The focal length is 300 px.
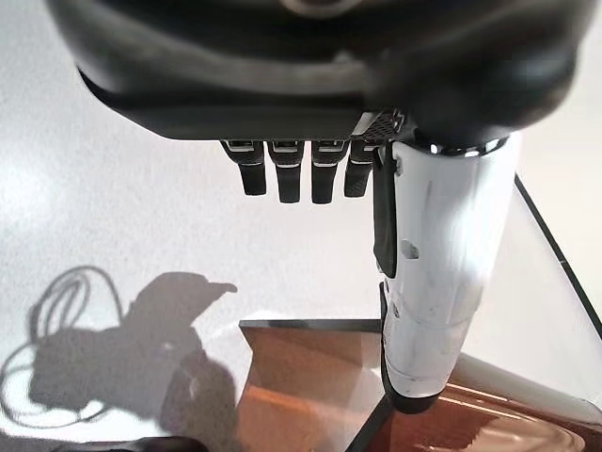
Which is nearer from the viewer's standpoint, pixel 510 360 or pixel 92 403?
pixel 92 403

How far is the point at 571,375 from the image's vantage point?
948mm

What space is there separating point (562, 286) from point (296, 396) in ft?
3.964

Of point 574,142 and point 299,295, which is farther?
point 574,142

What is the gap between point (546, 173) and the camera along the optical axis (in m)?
1.287

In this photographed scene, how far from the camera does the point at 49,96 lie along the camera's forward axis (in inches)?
18.63

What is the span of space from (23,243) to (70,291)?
0.083m

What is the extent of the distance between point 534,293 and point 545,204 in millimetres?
434

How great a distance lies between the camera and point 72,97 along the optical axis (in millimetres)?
492

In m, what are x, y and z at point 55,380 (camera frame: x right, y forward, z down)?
(-0.289, 0.347, 0.182)

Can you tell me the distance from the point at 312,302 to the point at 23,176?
1.556ft

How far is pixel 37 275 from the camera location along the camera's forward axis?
376mm

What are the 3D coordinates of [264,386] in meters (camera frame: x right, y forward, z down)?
(-0.068, 0.463, 0.251)

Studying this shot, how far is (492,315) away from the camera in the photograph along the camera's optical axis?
33.75 inches

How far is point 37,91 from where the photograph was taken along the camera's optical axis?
18.40 inches

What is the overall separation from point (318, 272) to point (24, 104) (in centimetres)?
54.1

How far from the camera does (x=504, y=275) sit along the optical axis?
98.1 cm

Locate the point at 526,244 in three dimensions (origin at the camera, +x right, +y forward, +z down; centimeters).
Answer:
(81.4, 114.9, 8.8)

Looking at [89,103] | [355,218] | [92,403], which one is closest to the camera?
[92,403]

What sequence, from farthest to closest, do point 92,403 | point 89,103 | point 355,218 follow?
point 355,218 → point 89,103 → point 92,403

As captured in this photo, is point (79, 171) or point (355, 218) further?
point (355, 218)

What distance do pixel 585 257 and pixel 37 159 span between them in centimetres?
167.3

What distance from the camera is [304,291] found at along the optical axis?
1.883ft
